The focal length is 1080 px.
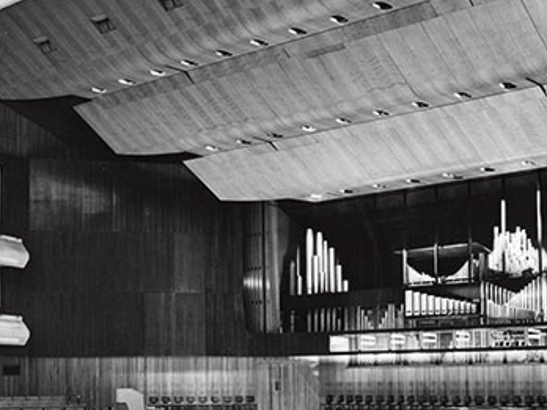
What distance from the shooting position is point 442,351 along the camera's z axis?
2321 cm

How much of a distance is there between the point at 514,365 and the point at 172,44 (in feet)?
32.9

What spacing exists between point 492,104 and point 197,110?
5314 millimetres

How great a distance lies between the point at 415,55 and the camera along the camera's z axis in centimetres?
1702

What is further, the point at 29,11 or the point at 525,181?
the point at 525,181

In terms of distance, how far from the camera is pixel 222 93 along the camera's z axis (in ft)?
63.6

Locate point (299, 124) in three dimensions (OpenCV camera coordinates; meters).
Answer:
(0.47, -1.45, 19.69)

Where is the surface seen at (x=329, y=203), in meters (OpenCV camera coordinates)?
(1.29, -0.03, 25.15)

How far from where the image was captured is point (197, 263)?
24.0m

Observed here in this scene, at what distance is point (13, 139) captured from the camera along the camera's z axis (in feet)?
70.1

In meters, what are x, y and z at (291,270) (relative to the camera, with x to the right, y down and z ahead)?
(0.41, 1.52, 24.96)

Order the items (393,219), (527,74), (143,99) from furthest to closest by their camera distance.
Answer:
1. (393,219)
2. (143,99)
3. (527,74)

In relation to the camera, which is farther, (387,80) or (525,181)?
(525,181)

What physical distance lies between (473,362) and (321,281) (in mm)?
3938

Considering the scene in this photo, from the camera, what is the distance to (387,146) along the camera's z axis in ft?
67.8

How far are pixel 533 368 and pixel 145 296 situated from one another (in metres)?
8.16

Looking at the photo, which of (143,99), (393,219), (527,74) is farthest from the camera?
(393,219)

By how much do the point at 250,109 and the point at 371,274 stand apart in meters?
6.51

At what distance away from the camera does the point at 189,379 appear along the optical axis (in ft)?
77.5

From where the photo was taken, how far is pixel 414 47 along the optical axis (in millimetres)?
16912

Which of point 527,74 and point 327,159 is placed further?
point 327,159

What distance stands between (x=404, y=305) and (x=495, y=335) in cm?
203

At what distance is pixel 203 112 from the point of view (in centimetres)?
2004
